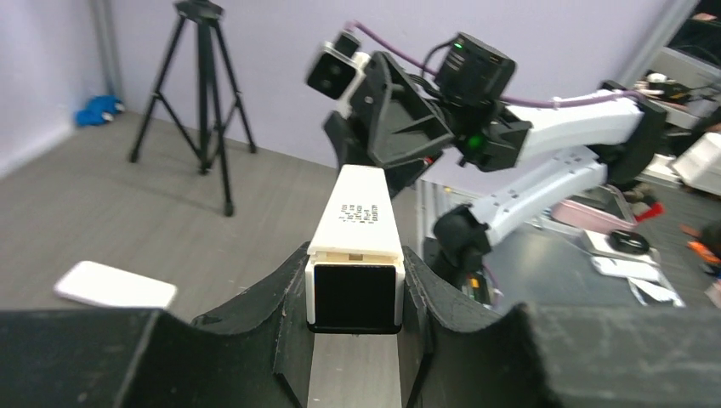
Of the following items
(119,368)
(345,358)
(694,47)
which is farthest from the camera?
(694,47)

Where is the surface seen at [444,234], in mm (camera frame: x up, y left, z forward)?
(-46, -130, 573)

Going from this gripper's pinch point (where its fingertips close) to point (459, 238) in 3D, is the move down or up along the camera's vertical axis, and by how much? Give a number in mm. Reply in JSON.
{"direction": "down", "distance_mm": 32}

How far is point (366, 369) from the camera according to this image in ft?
1.62

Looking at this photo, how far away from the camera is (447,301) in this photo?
0.09 meters

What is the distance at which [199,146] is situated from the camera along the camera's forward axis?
2.235 ft

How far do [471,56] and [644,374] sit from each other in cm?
36.0

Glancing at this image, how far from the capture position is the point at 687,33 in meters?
0.74

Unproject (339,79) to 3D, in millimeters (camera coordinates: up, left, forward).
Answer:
(123, 20, 360)

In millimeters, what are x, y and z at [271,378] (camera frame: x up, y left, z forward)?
(-34, 17, 72)

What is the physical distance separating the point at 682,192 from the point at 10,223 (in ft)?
15.05

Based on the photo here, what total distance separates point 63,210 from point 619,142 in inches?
32.54

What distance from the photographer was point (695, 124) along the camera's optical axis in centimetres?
79.2

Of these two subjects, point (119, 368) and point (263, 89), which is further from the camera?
point (263, 89)

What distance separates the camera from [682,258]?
2.49 m

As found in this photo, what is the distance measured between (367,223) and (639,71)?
2.649 ft

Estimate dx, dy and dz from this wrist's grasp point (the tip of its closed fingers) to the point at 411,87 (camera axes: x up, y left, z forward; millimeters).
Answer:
(115, -46, 154)

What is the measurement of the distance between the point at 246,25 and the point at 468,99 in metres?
0.54

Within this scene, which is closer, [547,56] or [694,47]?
[547,56]

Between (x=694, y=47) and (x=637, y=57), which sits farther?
(x=694, y=47)

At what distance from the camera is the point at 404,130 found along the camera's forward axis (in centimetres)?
28.4

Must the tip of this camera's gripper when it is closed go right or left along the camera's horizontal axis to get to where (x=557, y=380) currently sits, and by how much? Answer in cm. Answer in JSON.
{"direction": "right", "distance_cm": 2.0}

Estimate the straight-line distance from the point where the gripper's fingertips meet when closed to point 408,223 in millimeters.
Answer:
621

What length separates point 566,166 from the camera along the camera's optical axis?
53.8 cm

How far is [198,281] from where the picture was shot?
1.752 ft

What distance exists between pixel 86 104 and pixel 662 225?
11.733 feet

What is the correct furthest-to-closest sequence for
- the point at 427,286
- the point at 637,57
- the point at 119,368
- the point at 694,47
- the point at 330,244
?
the point at 694,47, the point at 637,57, the point at 330,244, the point at 427,286, the point at 119,368
